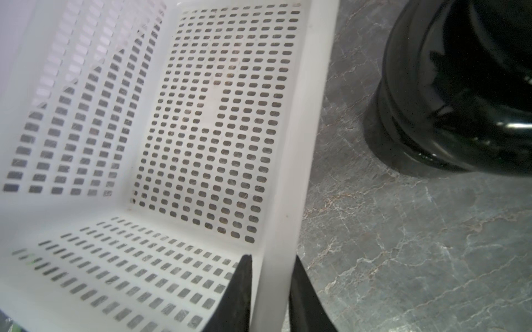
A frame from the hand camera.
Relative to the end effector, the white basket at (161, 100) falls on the left.
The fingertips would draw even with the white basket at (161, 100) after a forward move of 17.0 centimetres.
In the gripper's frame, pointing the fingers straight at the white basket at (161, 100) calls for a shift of 13.1 centimetres left and 4.8 centimetres up.
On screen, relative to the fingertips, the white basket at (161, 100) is higher.
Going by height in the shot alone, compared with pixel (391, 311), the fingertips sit higher.
